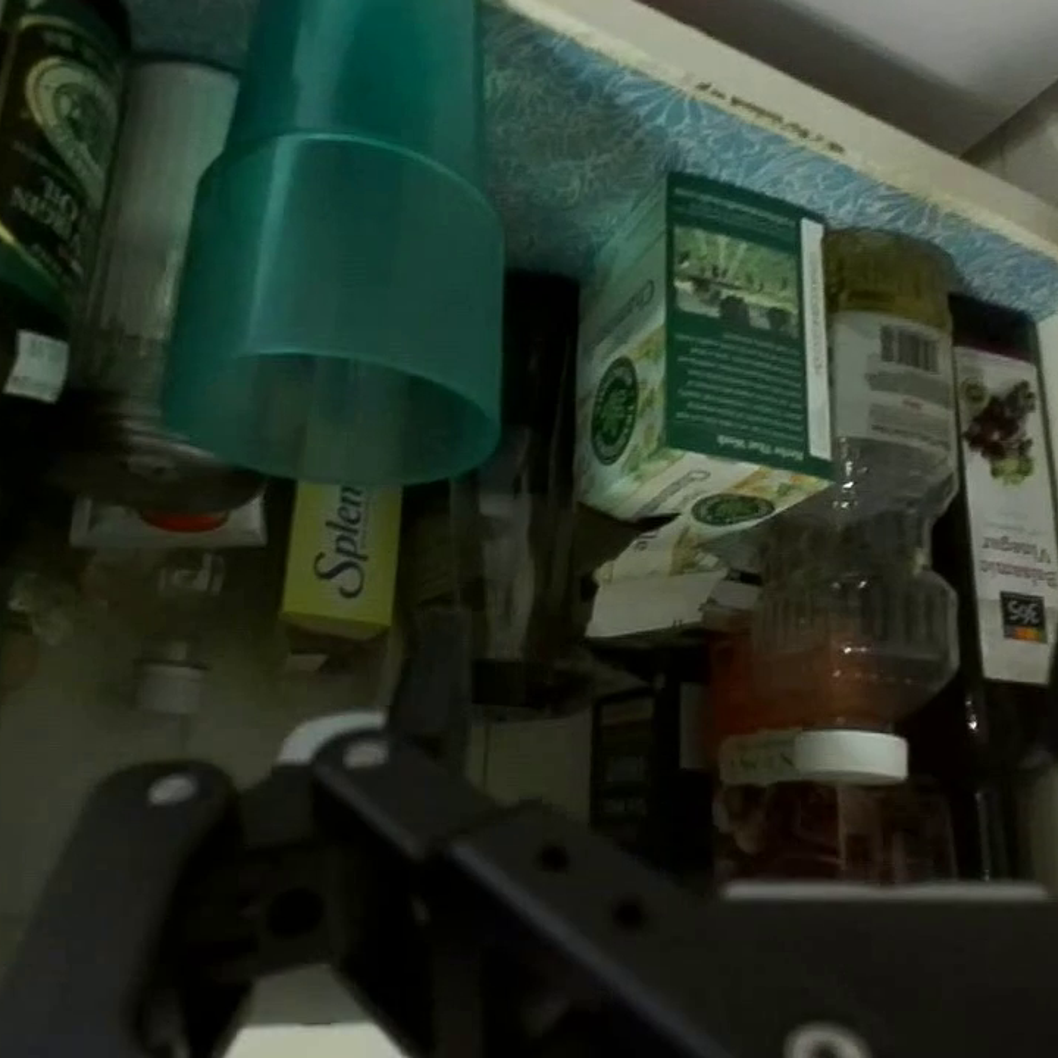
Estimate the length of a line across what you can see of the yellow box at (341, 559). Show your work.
True size ≈ 4.8 cm
Edges: (286, 554), (398, 566)
Size in the image = √((398 − 286)² + (566 − 554)²) = 113 px
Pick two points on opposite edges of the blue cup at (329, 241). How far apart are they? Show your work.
True size ≈ 8.0 cm
Edges: (188, 237), (502, 246)
Size in the image = √((502 − 188)² + (246 − 237)²) = 314 px
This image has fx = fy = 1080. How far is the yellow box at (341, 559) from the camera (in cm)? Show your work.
Distance = focal length × true size / size in the image = 1080 × 4.8 / 113 = 45.9 cm
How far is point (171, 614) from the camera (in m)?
0.48
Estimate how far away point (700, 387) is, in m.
0.37
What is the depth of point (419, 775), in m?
0.11
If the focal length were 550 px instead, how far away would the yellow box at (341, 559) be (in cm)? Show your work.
Distance = focal length × true size / size in the image = 550 × 4.8 / 113 = 23.4 cm
